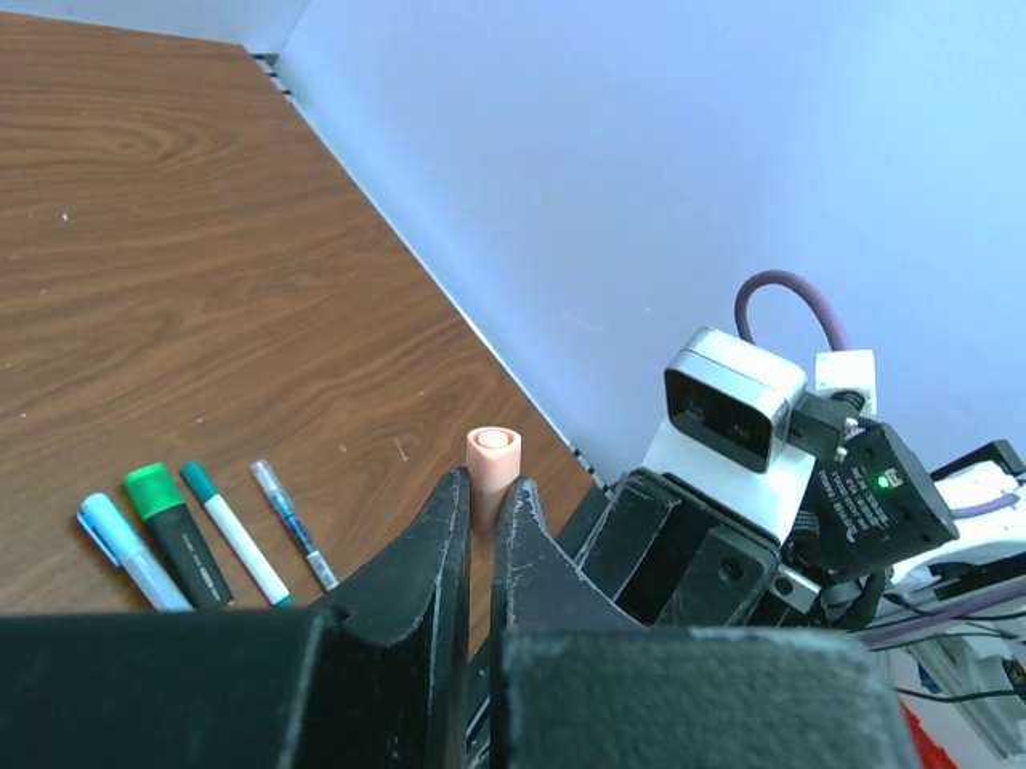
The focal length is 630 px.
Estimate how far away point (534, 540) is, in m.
0.11
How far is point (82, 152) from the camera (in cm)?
52.5
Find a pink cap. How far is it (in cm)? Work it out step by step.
Pixel: (492, 462)
Edges: (493, 426), (493, 531)
Apparent span = 531 − 426 = 105 px
Physical span ≈ 2.3 cm
Depth = focal length × physical span ÷ apparent span = 630 × 2.3 ÷ 105 = 13.8 cm
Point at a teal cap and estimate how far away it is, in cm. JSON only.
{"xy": [199, 476], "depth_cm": 43.6}
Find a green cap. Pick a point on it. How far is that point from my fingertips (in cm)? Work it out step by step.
Where the fingertips would meet: pixel (488, 493), depth ≈ 14.8 cm
Green cap: pixel (153, 489), depth ≈ 40.2 cm
Forward = object depth − fingertip depth = 40.2 − 14.8 = 25.4 cm
Right of the fingertips ≈ -23.2 cm
Down from the fingertips ≈ 4.0 cm
Distance = √(forward² + right² + down²) = √(25.4² + (-23.2)² + 4.0²) = 34.6 cm
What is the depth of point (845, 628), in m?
0.32
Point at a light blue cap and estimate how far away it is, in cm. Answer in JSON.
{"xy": [96, 516], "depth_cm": 37.1}
